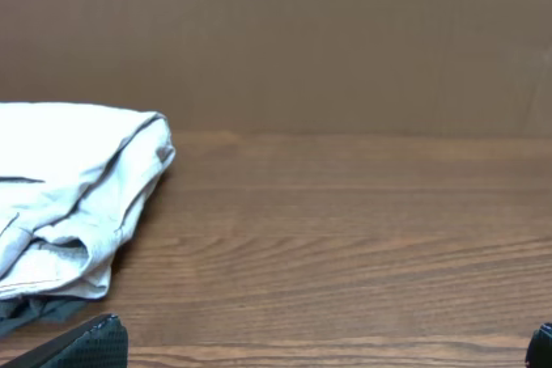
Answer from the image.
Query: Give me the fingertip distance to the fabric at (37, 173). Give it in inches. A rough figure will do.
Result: 14 inches
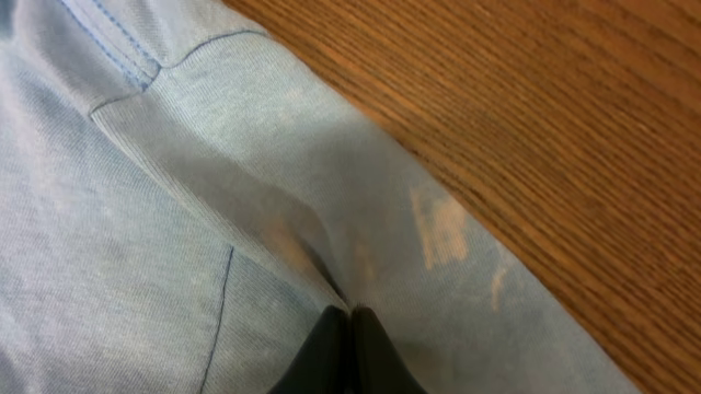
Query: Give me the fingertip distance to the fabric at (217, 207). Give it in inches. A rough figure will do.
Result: 2 inches
